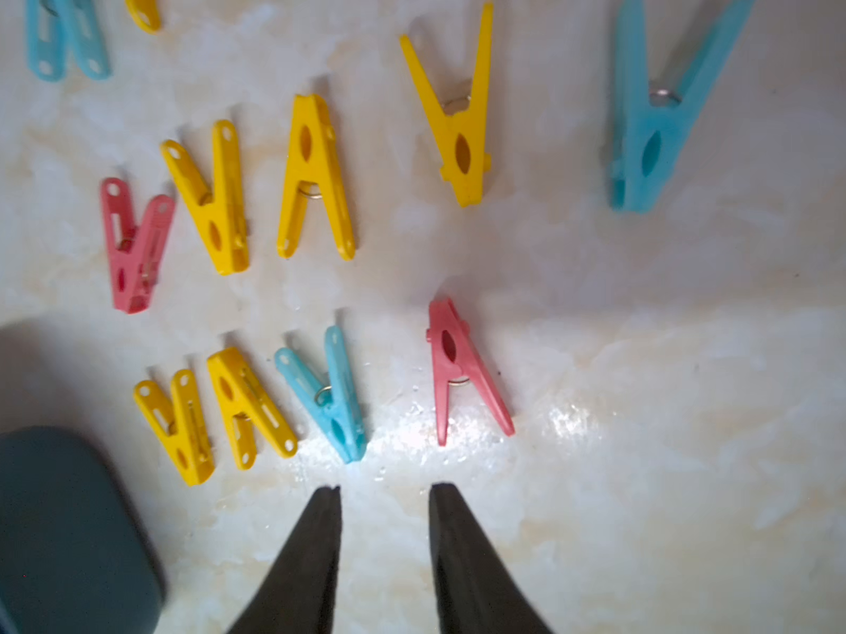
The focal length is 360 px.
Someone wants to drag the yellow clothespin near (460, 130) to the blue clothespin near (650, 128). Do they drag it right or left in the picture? right
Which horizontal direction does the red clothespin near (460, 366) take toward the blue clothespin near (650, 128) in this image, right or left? right
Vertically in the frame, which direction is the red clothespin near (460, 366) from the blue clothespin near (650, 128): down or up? down
